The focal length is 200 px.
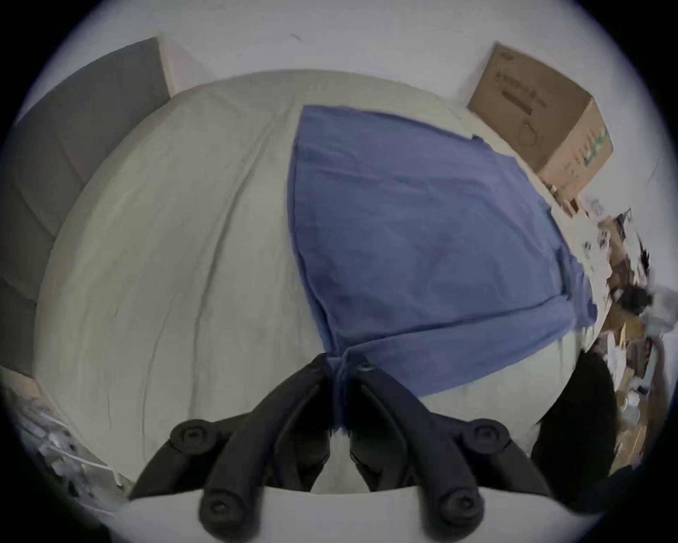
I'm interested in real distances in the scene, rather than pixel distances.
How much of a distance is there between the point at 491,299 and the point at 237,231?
274mm

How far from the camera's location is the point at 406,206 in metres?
0.21

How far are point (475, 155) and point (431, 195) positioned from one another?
0.27 m

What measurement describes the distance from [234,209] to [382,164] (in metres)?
0.19

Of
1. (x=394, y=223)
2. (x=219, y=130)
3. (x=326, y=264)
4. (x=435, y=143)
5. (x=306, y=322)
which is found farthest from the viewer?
(x=435, y=143)

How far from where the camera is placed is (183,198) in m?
0.18

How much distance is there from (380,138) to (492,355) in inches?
13.37

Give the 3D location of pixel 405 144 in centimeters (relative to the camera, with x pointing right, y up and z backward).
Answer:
(11.3, 21.9, -28.6)

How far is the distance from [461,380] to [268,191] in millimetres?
264

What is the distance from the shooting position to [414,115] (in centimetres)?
38.1

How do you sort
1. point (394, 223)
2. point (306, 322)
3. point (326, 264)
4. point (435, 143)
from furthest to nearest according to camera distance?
point (435, 143)
point (394, 223)
point (326, 264)
point (306, 322)

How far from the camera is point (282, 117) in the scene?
0.28 m

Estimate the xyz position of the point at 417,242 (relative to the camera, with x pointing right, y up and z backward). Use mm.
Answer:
(79, 30, -192)

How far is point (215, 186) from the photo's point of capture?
193mm

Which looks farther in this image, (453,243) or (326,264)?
(453,243)

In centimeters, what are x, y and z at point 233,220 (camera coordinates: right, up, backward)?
(-10.3, 5.0, -17.4)

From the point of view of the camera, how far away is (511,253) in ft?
0.72

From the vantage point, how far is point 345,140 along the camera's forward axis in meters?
0.26

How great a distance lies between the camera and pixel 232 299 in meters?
0.14

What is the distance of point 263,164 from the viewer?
21.6 centimetres

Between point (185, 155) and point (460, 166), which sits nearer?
point (185, 155)

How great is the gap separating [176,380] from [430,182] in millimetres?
354

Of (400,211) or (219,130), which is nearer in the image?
(400,211)
